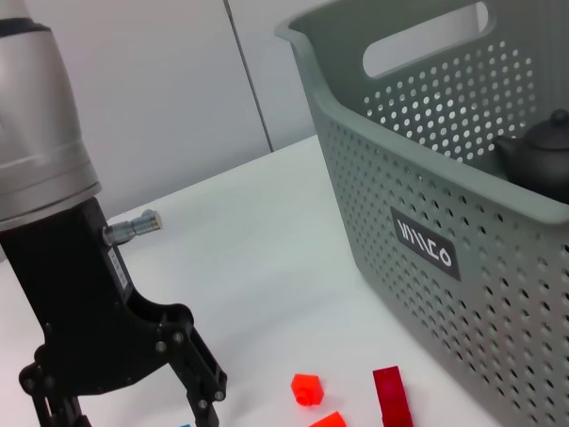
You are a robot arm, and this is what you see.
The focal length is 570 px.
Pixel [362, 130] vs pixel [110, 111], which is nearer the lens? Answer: pixel [362, 130]
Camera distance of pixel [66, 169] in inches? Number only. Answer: 10.4
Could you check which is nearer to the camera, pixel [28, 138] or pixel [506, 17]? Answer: pixel [28, 138]
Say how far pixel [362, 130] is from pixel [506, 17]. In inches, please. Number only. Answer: 9.4
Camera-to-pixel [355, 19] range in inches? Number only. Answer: 15.9
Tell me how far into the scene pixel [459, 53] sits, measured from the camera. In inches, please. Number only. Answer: 17.5
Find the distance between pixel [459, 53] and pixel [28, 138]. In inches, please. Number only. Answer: 12.8
